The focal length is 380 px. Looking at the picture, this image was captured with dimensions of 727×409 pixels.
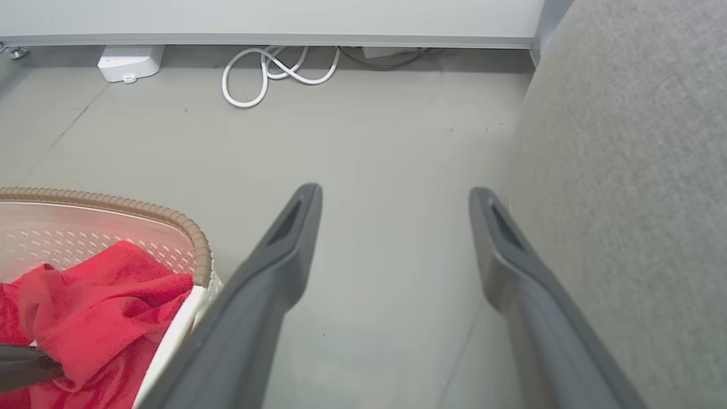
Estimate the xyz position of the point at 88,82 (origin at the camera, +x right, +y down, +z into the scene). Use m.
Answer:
(-0.504, -0.225, 0.700)

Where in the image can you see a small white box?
(129, 63)

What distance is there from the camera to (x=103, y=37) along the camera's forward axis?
645 mm

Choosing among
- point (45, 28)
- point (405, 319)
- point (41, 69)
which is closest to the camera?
point (405, 319)

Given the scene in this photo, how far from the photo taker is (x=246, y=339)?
0.069 meters

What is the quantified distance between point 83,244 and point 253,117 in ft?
0.994

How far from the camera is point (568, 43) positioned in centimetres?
22.2

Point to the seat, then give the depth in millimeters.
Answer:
(715, 134), 111 millimeters

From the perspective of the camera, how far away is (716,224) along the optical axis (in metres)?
0.104

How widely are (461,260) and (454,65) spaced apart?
0.380m

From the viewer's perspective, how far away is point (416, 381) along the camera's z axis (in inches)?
14.59

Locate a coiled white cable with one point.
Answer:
(279, 69)

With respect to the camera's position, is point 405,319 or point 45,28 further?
point 45,28

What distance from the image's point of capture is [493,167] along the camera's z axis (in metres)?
0.509

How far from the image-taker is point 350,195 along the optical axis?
0.504 metres

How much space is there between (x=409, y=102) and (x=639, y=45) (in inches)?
17.97

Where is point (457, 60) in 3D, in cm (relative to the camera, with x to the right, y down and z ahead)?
(16.8, -26.1, 64.7)

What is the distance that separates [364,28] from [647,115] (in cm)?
50.3

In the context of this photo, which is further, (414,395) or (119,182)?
(119,182)

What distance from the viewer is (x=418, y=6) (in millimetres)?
525
